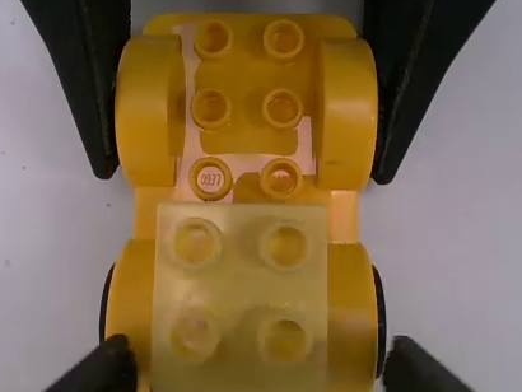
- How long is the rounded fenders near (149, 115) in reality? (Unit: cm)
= 3.2
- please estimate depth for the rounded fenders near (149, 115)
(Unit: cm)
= 10.1
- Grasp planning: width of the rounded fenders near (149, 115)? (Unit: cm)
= 1.4
